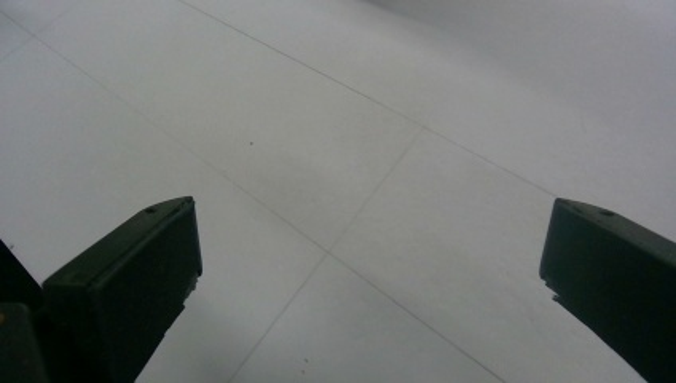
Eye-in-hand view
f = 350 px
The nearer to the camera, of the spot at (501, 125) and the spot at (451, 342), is the spot at (451, 342).
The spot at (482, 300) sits 6 inches from the camera.
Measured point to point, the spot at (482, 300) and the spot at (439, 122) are 4 inches apart.
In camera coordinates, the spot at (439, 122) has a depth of 8 inches.
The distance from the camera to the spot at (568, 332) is 6 inches.
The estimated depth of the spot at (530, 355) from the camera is 6 inches.
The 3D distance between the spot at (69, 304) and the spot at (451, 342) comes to 6 inches.
